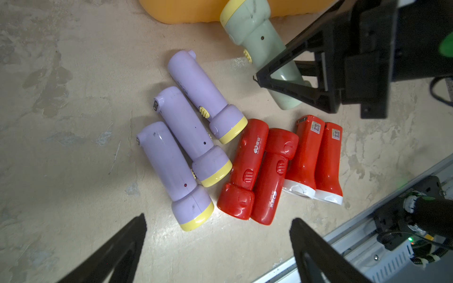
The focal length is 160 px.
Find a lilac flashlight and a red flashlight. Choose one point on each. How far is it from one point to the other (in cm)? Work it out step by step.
Lilac flashlight: pixel (227, 119), depth ≈ 19.4 cm
Red flashlight: pixel (282, 139), depth ≈ 21.1 cm
Difference across the image ≈ 7.8 cm
Depth difference = 21.1 − 19.4 = 1.7 cm
Distance = √(difference across the image² + depth difference²) = √(7.8² + 1.7²) = 8.0 cm
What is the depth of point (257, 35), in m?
0.159
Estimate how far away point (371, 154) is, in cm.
30.6
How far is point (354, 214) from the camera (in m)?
0.285
